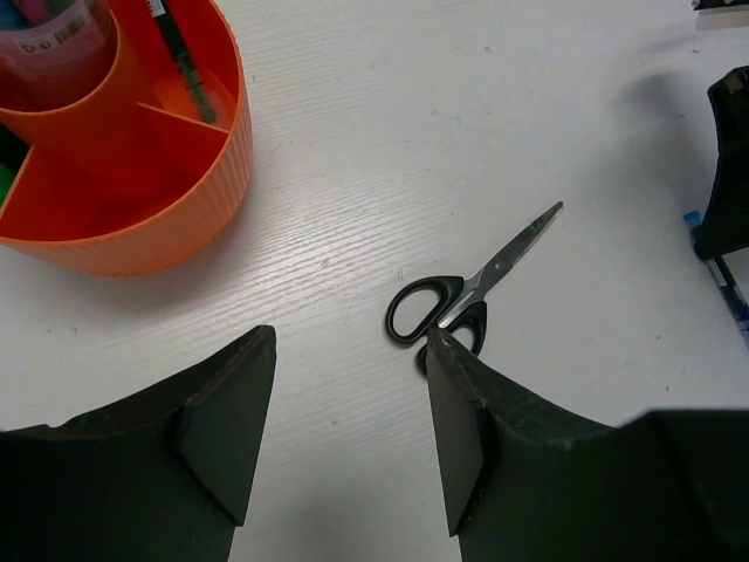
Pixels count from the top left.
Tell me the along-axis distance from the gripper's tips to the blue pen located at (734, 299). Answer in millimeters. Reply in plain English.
Approx. 121 millimeters.

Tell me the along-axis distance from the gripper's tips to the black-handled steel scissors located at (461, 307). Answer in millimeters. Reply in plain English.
Approx. 96 millimeters.

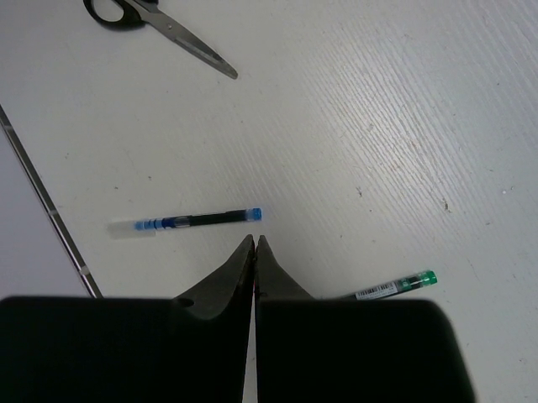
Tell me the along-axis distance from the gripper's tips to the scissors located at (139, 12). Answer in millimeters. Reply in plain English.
Approx. 220 millimeters.

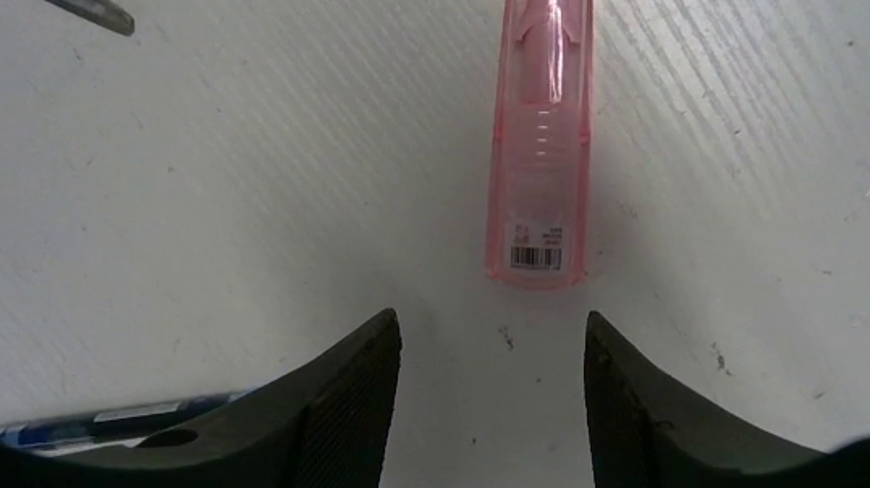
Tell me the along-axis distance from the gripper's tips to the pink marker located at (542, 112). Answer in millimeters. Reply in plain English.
Approx. 44 millimeters.

